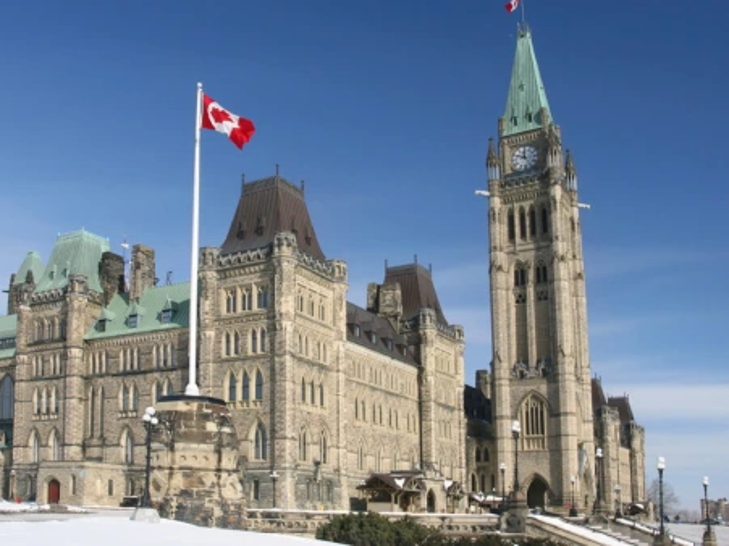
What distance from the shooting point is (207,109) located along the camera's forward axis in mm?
38264

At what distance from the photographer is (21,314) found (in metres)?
78.0

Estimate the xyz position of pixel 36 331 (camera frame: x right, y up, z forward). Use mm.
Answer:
(-24476, -4401, 78007)

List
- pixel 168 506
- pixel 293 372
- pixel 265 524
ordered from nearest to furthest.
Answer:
pixel 168 506
pixel 265 524
pixel 293 372

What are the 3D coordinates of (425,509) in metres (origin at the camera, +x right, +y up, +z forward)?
(4.39, -16.97, 75.55)

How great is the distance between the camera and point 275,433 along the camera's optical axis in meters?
64.9

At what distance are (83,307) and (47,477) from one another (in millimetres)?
12232

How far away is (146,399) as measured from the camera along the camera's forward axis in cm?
7133

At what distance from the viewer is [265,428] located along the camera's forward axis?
65.7 metres

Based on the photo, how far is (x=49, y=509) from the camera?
43.4 meters

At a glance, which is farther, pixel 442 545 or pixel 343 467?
pixel 343 467

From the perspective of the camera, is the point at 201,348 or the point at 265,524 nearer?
the point at 265,524

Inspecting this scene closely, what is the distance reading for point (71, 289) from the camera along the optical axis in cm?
7539

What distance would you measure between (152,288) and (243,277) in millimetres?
12703

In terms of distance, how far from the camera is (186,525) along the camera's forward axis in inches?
1072

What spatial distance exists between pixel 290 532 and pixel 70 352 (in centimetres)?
3531

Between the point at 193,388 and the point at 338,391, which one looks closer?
the point at 193,388

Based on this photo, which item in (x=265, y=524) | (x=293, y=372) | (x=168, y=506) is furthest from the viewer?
(x=293, y=372)

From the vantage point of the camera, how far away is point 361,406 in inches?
3022

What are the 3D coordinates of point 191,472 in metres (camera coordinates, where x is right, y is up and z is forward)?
(-5.27, -6.08, 31.96)

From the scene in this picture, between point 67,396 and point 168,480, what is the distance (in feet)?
148

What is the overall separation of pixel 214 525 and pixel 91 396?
45.7 m

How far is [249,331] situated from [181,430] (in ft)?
115
